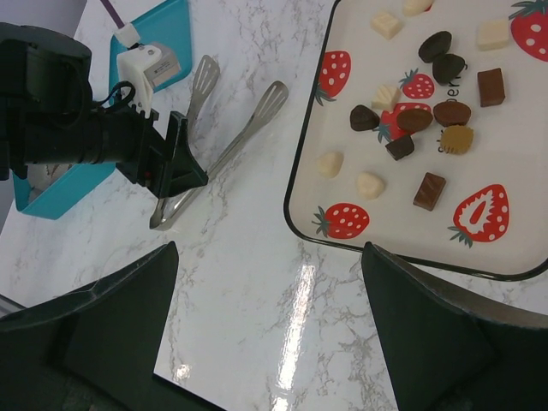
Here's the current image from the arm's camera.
Input: Suppose a robot must pull the strawberry-print tray at pixel (485, 230), not push it, so it ends up further off-centre in the image. Which side of the strawberry-print tray at pixel (485, 230) should the gripper hold, left or right?
Output: right
Input: Swinging the camera left or right would put the strawberry-print tray at pixel (485, 230) farther from the centre of view. Which is it?
Output: left
